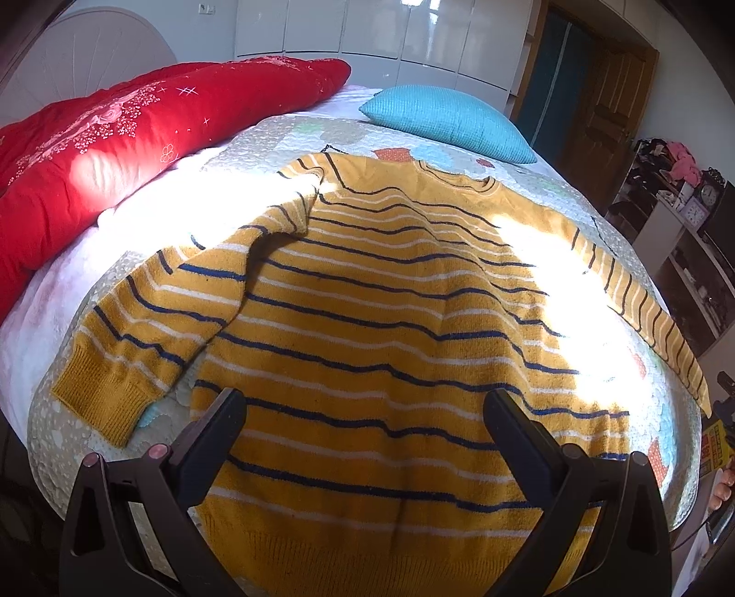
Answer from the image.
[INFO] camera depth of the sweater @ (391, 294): 23.0 cm
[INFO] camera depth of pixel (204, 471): 6.6 cm
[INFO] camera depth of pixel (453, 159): 49.1 cm
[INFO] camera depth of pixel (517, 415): 8.4 cm
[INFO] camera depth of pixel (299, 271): 23.6 cm
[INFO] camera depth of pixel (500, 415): 9.1 cm
